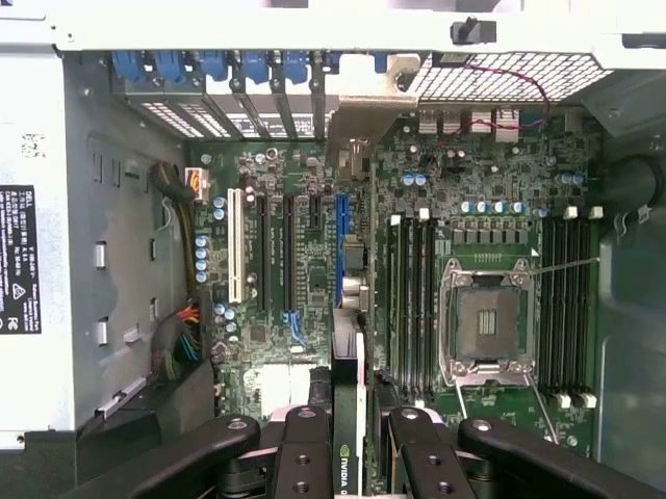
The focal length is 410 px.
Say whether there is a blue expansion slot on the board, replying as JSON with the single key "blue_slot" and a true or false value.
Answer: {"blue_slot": true}
Which is farther away in this picture, the gpu seen at 349,364 or the processor socket seen at 488,323?
Answer: the processor socket
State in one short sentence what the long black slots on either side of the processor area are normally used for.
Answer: They are normally used to hold memory modules.
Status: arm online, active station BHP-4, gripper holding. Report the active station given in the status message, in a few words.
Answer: Station BHP-4
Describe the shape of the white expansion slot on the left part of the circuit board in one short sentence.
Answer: It is a long, narrow, straight strip.
